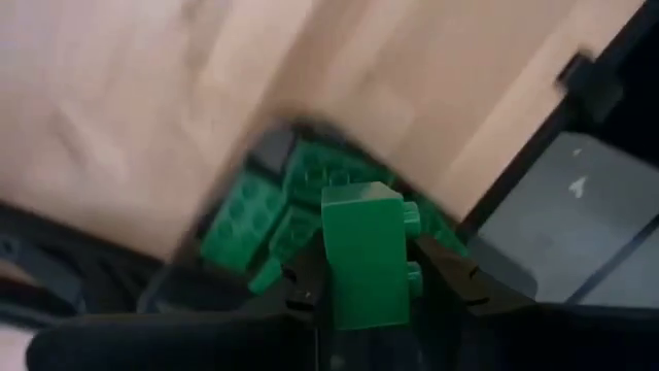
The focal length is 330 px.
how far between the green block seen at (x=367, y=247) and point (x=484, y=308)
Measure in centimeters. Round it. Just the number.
3

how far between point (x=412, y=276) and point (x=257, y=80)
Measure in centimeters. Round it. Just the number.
16

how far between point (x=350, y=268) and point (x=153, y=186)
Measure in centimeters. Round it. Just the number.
18

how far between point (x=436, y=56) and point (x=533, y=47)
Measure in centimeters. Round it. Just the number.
7

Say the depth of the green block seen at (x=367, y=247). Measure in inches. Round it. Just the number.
3

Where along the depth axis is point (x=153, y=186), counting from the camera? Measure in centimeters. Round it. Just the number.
21

